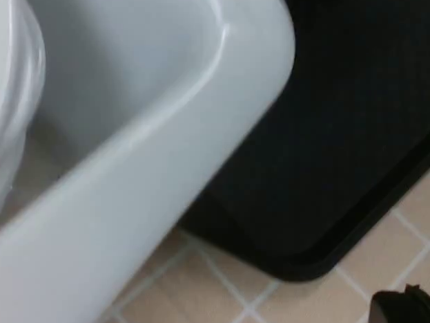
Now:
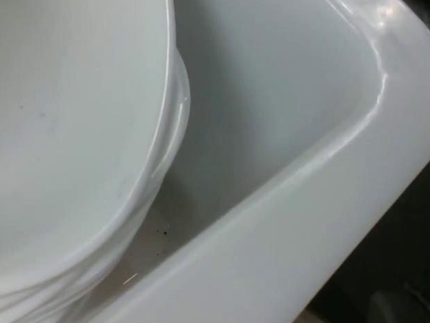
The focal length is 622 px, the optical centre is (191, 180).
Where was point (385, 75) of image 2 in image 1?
[226, 26]
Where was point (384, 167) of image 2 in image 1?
[223, 119]
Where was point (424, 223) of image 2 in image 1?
[310, 145]
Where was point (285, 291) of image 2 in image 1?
[130, 244]
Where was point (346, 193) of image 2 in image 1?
[187, 147]
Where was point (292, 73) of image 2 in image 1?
[148, 25]
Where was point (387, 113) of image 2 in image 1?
[226, 66]
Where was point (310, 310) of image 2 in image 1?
[206, 237]
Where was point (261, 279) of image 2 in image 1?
[106, 235]
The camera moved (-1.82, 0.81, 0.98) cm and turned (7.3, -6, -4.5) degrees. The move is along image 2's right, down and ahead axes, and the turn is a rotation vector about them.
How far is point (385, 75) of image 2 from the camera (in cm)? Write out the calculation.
Same point in image 1: (226, 26)
Lens distortion: small
With the camera's turn undone = (226, 26) rotated by (-7.3, 6, 4.5) degrees = (299, 112)
Disparity in x = 299 − 385 = -86 px
Pixels from centre = 299 − 191 = 108 px
Depth = (focal length × move right − pixels from centre × move ahead) ÷ disparity = (622 × (-1.82) − 108 × 0.98) ÷ (-86) = (-1132.04 − 105.84) ÷ (-86) = -1237.88 ÷ (-86) = 14.4 cm
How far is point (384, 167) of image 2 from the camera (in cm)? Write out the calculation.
Same point in image 1: (223, 119)
Lens distortion: small
With the camera's turn undone = (223, 119) rotated by (-7.3, 6, 4.5) degrees = (290, 203)
Disparity in x = 290 − 384 = -94 px
Pixels from centre = 290 − 191 = 99 px
Depth = (focal length × move right − pixels from centre × move ahead) ÷ disparity = (622 × (-1.82) − 99 × 0.98) ÷ (-94) = (-1132.04 − 97.02) ÷ (-94) = -1229.06 ÷ (-94) = 13.1 cm
